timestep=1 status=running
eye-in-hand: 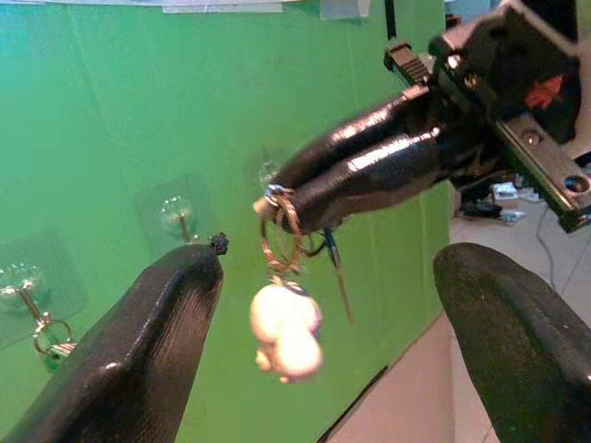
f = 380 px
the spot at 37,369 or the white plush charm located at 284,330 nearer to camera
The white plush charm located at 284,330.

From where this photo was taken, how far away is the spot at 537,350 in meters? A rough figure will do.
Approximately 0.06 m.

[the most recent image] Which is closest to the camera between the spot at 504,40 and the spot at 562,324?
The spot at 562,324.

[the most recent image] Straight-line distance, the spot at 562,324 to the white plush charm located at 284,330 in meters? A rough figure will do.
Approximately 0.09 m.

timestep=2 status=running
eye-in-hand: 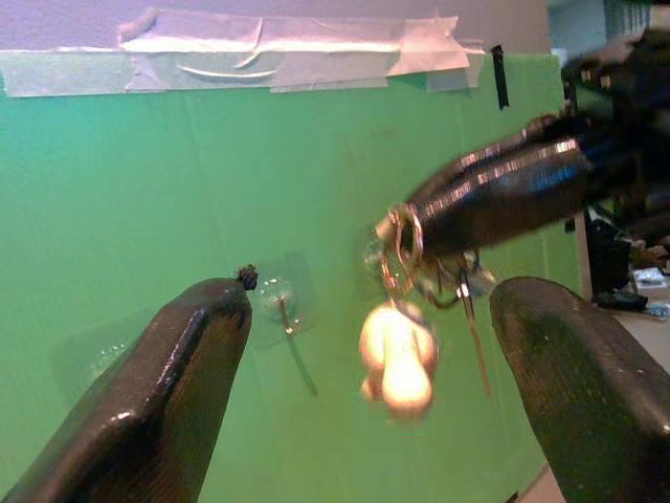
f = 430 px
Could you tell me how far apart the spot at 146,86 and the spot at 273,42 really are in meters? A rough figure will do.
Approximately 0.09 m.

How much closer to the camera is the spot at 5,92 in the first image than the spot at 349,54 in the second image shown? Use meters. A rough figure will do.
0.12 m.

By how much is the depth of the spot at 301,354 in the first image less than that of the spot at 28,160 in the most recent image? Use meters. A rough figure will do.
0.07 m.

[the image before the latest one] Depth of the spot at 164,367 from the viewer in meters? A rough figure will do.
Approximately 0.07 m.

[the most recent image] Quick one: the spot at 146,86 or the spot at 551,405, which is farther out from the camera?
The spot at 146,86.

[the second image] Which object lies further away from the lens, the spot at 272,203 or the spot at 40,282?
The spot at 272,203.

